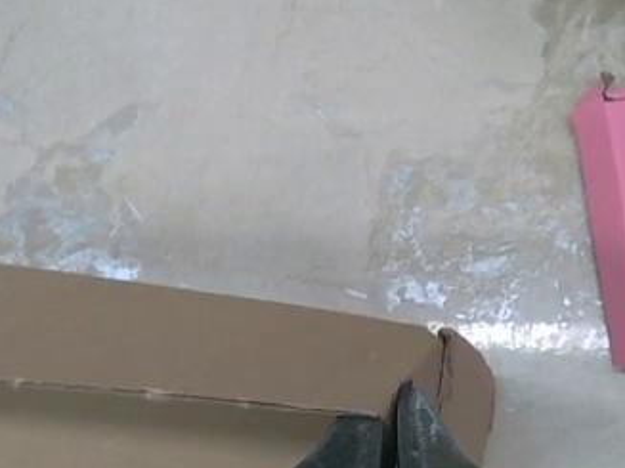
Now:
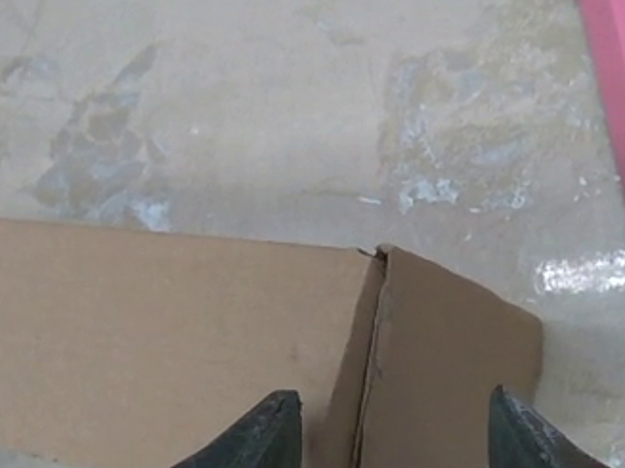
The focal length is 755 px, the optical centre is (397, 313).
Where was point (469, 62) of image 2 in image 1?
[465, 173]
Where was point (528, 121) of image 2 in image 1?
[519, 237]
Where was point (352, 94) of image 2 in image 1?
[346, 186]
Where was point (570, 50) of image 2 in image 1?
[563, 177]
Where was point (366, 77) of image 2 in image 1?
[361, 172]
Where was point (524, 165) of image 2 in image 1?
[512, 279]
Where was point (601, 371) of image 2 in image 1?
out of view
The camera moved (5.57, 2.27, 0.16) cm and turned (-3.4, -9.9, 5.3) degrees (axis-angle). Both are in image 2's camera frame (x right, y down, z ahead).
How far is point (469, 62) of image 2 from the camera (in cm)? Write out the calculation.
In image 1: (465, 173)
Lens distortion: small
Without the rotation = (465, 173) rotated by (3.4, 9.9, -5.3) degrees = (585, 109)
Disparity in x = 585 − 469 = 116 px
Pixels from centre = 585 − 397 = 188 px
Depth = (focal length × move right − pixels from centre × move ahead) / disparity = (755 × 5.57 − 188 × 0.16) / 116 = (4205.35 − 30.08) / 116 = 4175.27 / 116 = 36.0 cm
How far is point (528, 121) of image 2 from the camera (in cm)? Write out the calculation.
In image 1: (519, 237)
Lens distortion: small
Without the rotation = (519, 237) rotated by (3.4, 9.9, -5.3) degrees = (649, 169)
Disparity in x = 649 − 528 = 121 px
Pixels from centre = 649 − 397 = 252 px
Depth = (focal length × move right − pixels from centre × move ahead) / disparity = (755 × 5.57 − 252 × 0.16) / 121 = (4205.35 − 40.32) / 121 = 4165.03 / 121 = 34.4 cm
